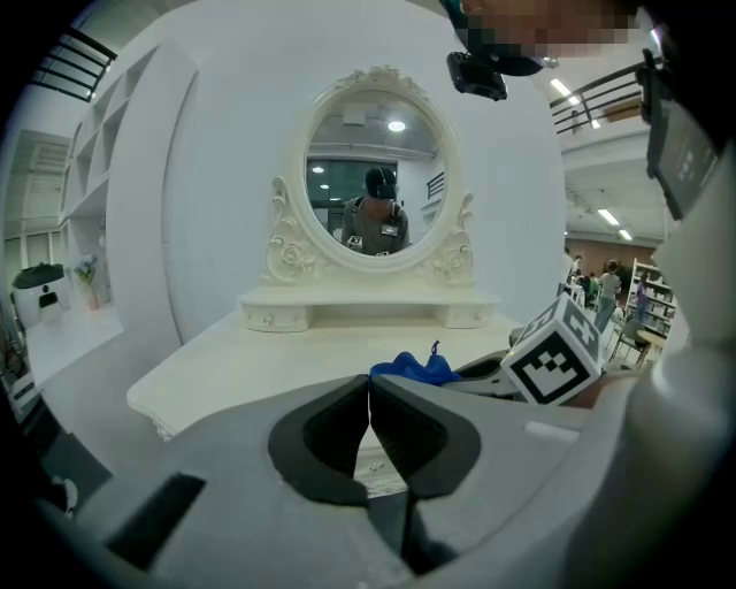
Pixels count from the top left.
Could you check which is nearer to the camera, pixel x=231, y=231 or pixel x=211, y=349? pixel x=211, y=349
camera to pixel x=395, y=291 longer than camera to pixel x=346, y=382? yes
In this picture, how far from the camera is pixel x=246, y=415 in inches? 2.1in
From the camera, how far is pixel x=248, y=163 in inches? 16.4in
